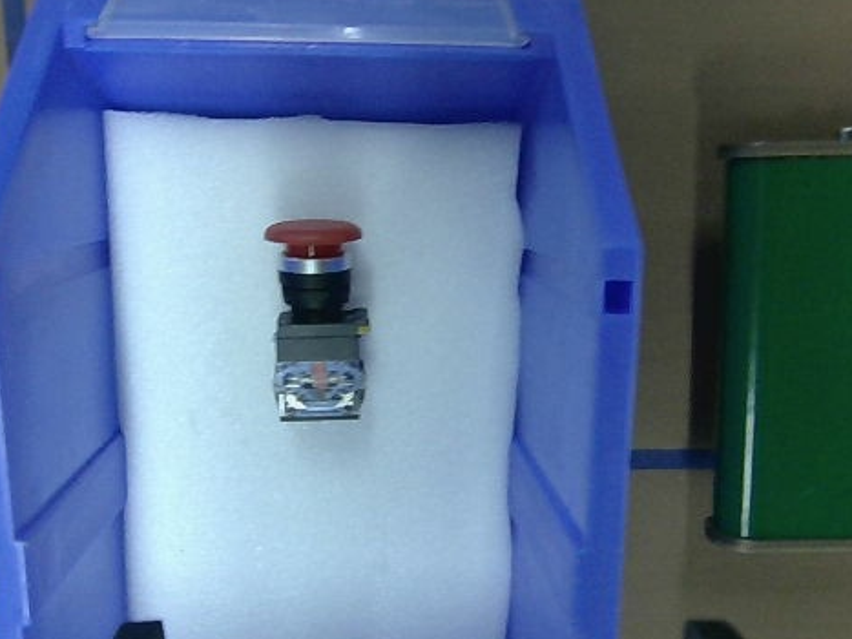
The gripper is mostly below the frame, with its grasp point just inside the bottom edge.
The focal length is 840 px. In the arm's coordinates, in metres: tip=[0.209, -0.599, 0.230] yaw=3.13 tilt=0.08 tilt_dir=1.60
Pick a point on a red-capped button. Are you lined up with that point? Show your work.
Red-capped button: at (307, 238)
Spot straight below the gripper: (394, 383)
Error right in the picture ≈ -0.034 m
Error up in the picture ≈ 0.063 m
Picture right, in the arm's axes = (cos(yaw), sin(yaw)) = (cos(3.13), sin(3.13)) = (-1.000, 0.012)
Picture up, in the arm's axes = (-sin(yaw), cos(yaw)) = (-0.012, -1.000)
Move = error right * picture right + error up * picture up = -0.034 * (-1.000, 0.012) + 0.063 * (-0.012, -1.000) = (0.033, -0.063) m
Goal = tip + move = (0.209, -0.599) + (0.033, -0.063) = (0.242, -0.662) m
Length of the move = sqrt(0.033^2 + (-0.063)^2) = 0.071 m
Lined up (within 0.02 m)? 0.071 >= 0.02, so no
